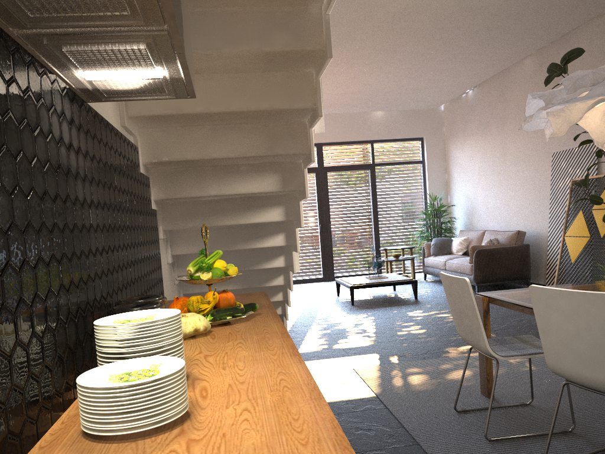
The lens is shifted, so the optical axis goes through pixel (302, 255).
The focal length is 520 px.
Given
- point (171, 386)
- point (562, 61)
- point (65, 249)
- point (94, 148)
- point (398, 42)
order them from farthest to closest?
point (398, 42), point (562, 61), point (94, 148), point (65, 249), point (171, 386)

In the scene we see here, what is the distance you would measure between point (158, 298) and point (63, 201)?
1.74 feet

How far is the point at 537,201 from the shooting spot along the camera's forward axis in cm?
804

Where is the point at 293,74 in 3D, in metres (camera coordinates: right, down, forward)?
(-0.04, -0.83, 2.41)

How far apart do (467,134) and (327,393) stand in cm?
772

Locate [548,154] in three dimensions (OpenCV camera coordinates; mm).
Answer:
(3609, -1484, 7674)

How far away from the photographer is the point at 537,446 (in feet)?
9.15

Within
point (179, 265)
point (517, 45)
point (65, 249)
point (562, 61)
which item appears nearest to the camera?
point (65, 249)

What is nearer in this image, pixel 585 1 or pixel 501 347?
pixel 501 347

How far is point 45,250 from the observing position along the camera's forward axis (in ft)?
3.86

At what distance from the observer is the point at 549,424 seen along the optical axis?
3044mm

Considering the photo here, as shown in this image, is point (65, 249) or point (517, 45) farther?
point (517, 45)

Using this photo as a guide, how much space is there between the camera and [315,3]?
2.09 meters

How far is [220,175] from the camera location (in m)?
2.97

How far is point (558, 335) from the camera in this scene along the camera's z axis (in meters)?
2.36

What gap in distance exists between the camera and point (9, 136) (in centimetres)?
103

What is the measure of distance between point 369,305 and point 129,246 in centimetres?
585

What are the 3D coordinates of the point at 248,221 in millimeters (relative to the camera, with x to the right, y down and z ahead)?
(-341, -217, 3297)

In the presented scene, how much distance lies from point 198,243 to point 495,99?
7.28 meters

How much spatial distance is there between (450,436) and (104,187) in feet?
7.57

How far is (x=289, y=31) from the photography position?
6.93 feet

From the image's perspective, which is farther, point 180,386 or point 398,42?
point 398,42

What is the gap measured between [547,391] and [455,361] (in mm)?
946
